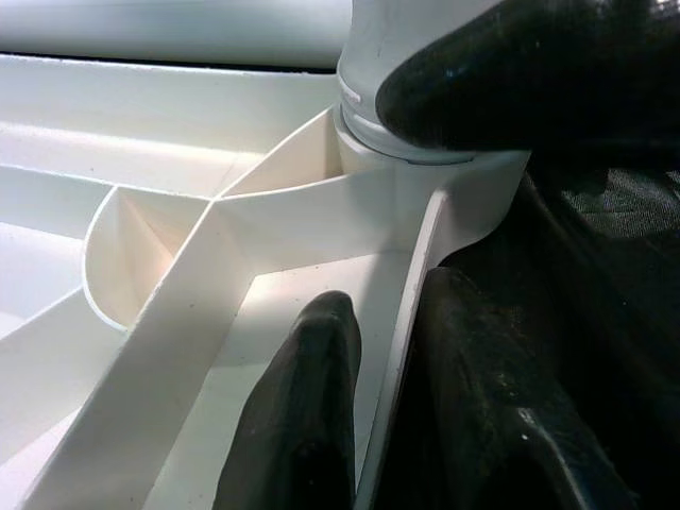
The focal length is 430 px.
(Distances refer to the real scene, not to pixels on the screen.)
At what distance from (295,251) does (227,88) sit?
7.6 cm

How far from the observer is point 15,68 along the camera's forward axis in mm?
200

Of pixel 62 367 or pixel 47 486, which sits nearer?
pixel 47 486

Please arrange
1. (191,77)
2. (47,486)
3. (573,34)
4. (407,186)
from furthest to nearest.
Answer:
(191,77), (407,186), (47,486), (573,34)

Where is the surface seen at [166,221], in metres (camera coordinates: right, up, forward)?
(-0.058, 0.011, 0.141)

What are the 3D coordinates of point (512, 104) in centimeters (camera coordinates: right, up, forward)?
(2.8, 2.5, 7.0)

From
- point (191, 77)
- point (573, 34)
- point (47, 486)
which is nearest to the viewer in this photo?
point (573, 34)

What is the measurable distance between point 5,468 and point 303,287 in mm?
99

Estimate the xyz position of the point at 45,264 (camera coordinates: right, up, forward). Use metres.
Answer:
(-0.123, -0.004, 0.175)

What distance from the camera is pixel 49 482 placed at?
0.08 metres

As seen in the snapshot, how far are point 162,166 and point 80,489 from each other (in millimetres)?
148

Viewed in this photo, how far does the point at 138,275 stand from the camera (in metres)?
0.14

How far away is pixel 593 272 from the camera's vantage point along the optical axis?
109mm

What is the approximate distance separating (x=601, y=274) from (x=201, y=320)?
0.361 feet

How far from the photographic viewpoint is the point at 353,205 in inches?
4.96

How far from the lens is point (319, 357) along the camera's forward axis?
0.07 metres

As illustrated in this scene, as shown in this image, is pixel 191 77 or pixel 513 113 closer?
pixel 513 113

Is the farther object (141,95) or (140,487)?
(141,95)

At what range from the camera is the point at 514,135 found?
79 mm

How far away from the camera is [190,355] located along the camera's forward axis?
12.2 cm

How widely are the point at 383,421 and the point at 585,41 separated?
0.07 m

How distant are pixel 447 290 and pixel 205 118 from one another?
0.15 meters

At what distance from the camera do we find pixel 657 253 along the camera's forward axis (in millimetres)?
109
